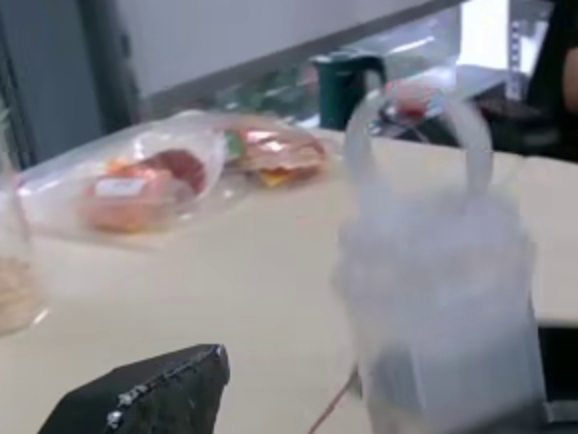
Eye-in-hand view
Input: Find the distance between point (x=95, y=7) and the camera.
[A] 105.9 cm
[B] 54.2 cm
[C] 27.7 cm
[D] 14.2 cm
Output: [A] 105.9 cm
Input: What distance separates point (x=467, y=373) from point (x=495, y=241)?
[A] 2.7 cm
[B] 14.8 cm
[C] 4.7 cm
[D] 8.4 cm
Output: [A] 2.7 cm
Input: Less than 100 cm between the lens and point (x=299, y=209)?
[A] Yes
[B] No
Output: [A] Yes
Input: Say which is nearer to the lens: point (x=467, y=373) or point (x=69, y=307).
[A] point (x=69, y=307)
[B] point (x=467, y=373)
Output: [B] point (x=467, y=373)
